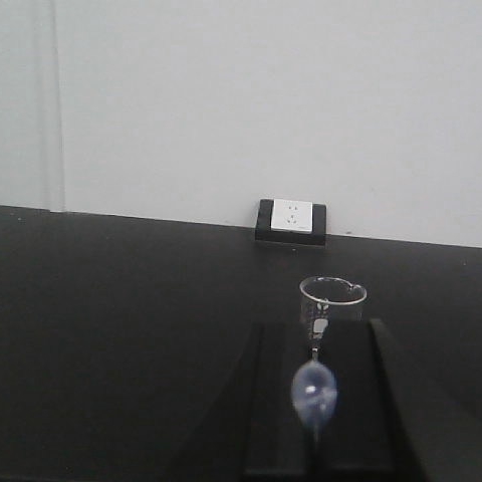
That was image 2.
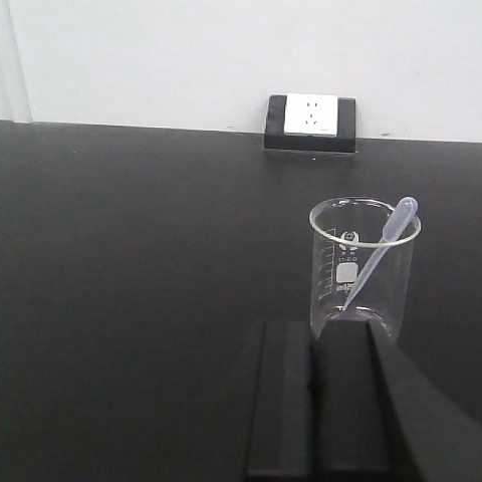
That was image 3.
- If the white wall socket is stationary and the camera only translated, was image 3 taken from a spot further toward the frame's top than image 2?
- No.
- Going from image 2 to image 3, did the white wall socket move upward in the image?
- Yes.
